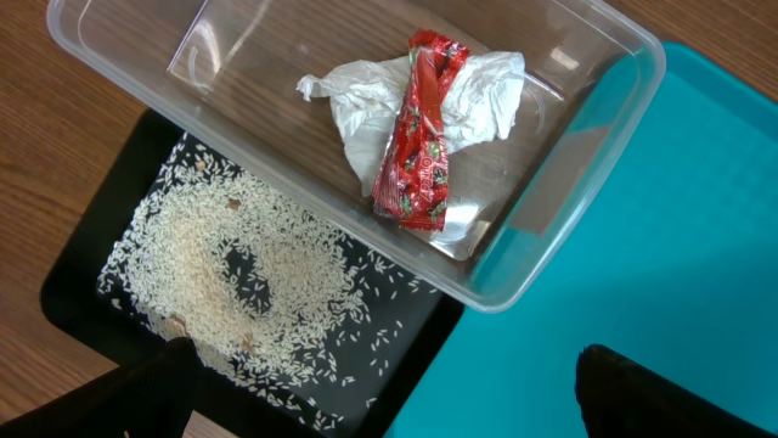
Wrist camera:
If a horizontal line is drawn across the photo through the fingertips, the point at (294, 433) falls below it.
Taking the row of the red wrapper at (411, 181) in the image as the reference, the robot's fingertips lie below it.
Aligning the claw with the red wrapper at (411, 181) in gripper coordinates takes 0.6 in to the right and 0.9 in down.
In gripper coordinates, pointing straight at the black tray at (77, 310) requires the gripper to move down.
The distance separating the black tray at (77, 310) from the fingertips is 12.8 in.
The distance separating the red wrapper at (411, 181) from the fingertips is 7.2 in.
